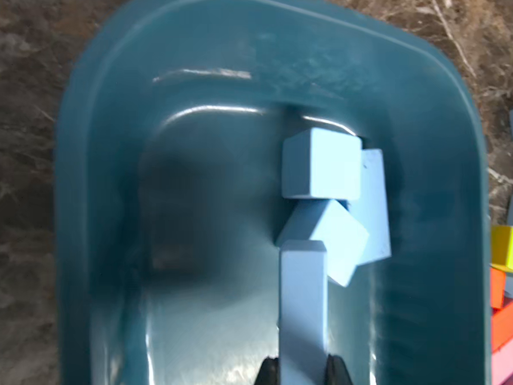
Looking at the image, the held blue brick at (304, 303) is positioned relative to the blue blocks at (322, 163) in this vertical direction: down.
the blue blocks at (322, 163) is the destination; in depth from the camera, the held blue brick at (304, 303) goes farther
